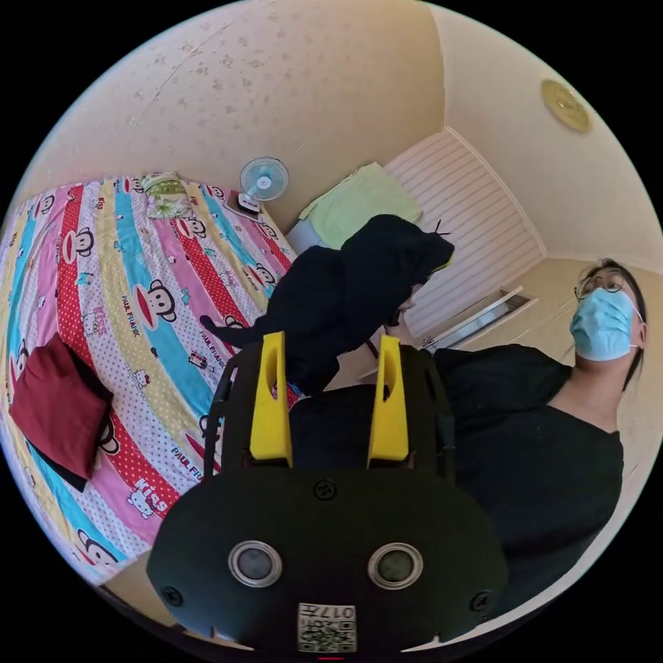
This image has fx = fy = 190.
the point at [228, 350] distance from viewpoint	83 centimetres
